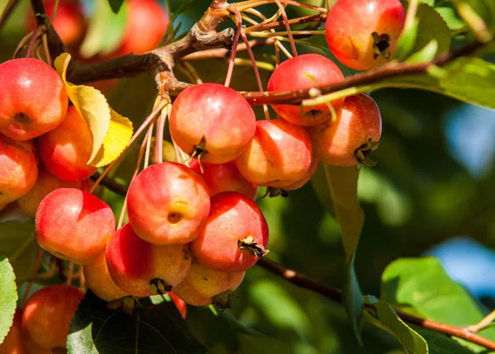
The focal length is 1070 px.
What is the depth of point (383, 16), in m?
0.315
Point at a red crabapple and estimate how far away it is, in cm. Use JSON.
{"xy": [145, 263], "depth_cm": 32.1}
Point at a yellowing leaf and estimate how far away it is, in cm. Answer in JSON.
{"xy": [97, 118], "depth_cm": 31.5}
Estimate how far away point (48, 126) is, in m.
0.325
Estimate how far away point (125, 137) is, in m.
0.329
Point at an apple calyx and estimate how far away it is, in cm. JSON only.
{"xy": [365, 153], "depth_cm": 33.3}
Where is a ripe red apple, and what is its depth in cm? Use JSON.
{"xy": [212, 122], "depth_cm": 30.2}
